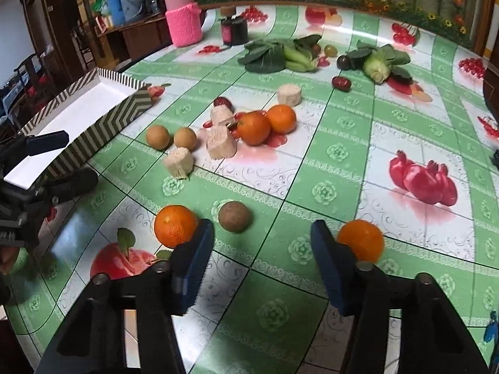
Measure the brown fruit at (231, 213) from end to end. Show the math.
Real size ≈ 2.5 cm
Endpoints: (222, 205), (247, 229)
Size in pixels = √((247 - 222)² + (229 - 205)²) = 35 px
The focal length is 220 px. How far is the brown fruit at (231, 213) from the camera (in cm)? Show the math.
Depth = focal length · real size / size in pixels = 220 · 2.5 / 35 = 15.7 cm
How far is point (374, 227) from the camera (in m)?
0.124
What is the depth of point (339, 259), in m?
0.080
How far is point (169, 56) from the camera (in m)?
0.414
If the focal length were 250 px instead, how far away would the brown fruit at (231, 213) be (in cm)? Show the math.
Depth = focal length · real size / size in pixels = 250 · 2.5 / 35 = 17.9 cm
